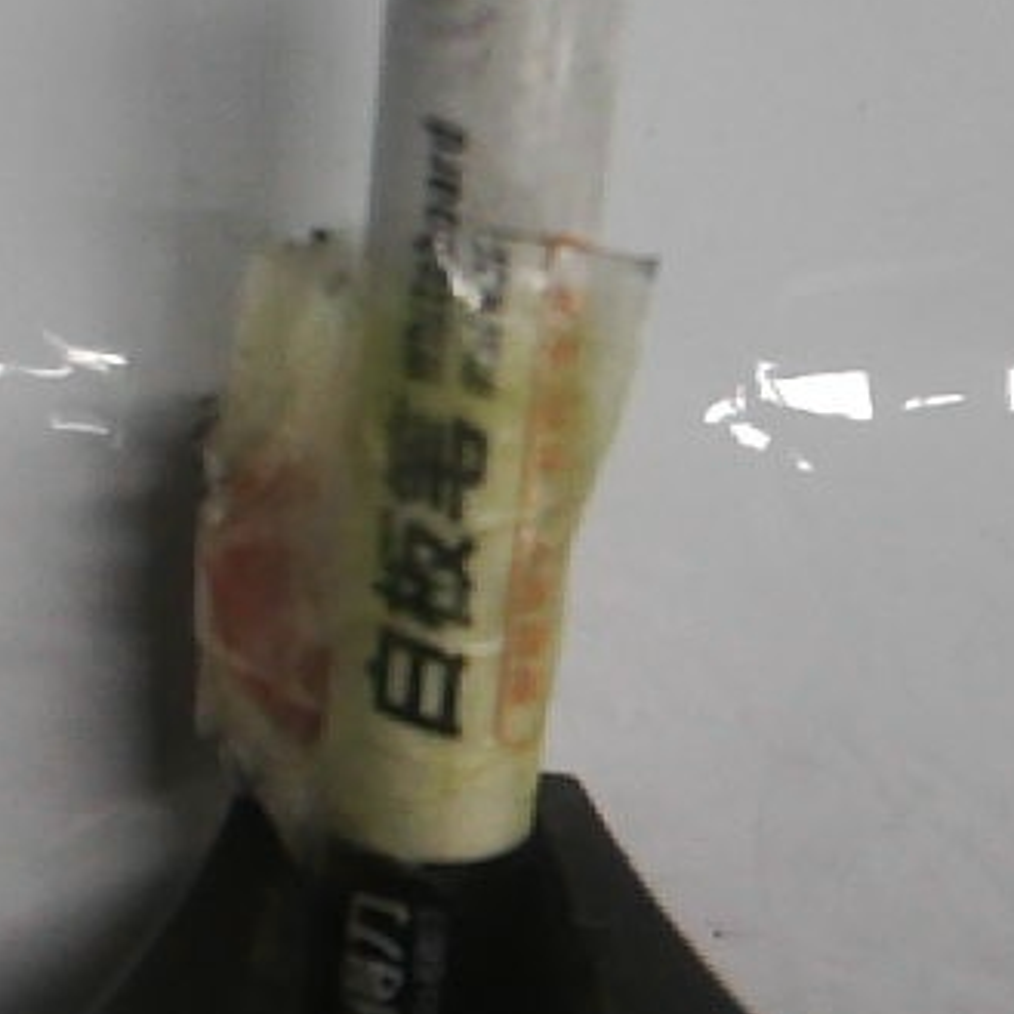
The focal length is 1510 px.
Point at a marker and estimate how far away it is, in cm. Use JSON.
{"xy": [497, 318], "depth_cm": 9.7}
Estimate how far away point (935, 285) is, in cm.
14.6
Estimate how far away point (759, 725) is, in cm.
14.6
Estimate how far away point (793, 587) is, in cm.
14.5
